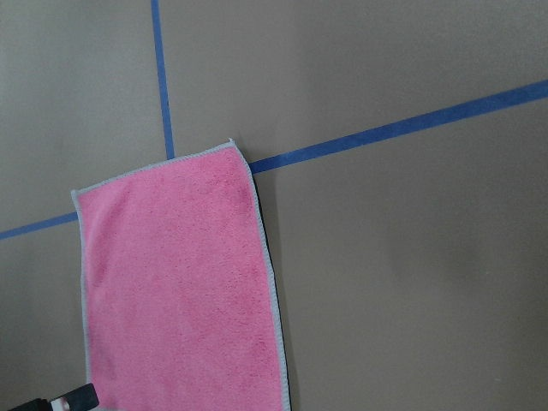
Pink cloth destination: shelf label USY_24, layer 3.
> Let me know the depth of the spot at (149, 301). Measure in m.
0.382
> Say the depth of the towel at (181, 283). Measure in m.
0.363
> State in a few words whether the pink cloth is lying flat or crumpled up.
Lying flat
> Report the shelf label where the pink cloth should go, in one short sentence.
The pink cloth should go to the shelf labelled USY_24.
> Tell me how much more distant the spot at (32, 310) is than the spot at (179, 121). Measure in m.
0.114
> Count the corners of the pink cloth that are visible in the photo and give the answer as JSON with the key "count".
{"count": 2}
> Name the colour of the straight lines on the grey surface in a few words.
Blue
